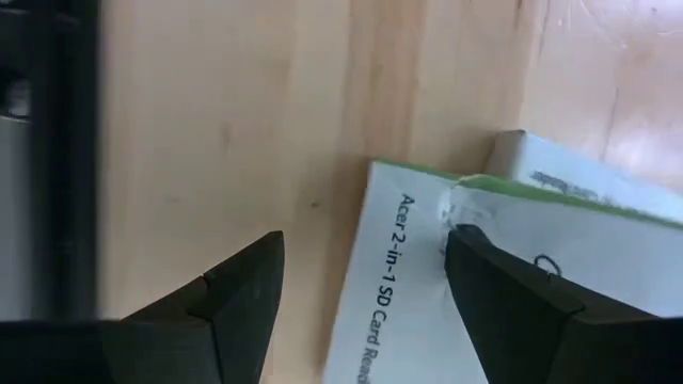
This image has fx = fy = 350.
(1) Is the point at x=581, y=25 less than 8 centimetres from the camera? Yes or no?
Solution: No
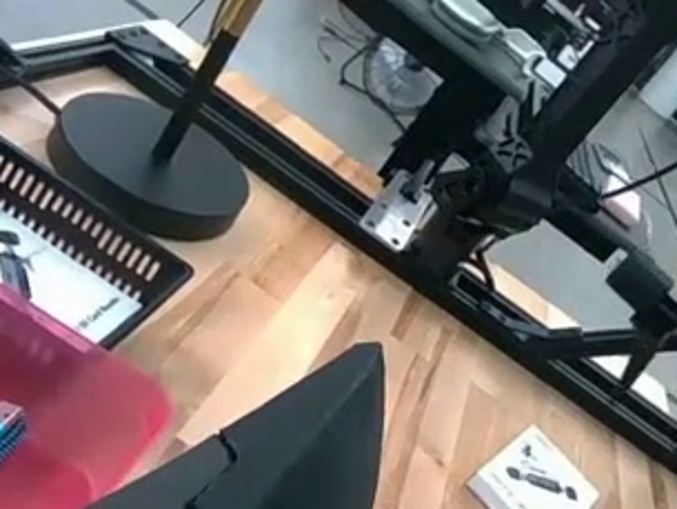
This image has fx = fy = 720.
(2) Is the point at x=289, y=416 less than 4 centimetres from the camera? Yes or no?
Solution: No
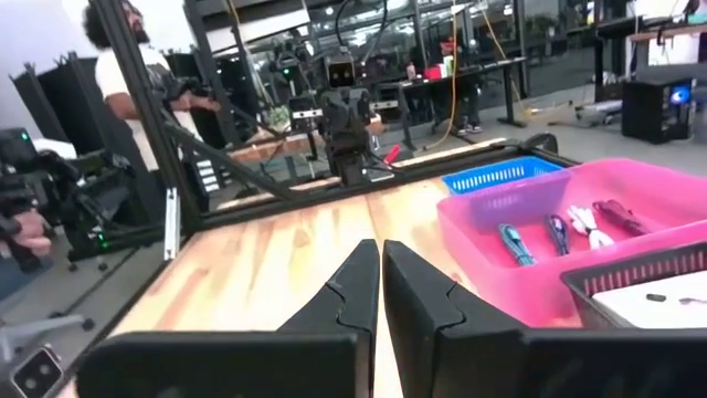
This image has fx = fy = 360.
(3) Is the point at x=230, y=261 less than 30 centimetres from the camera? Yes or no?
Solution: No
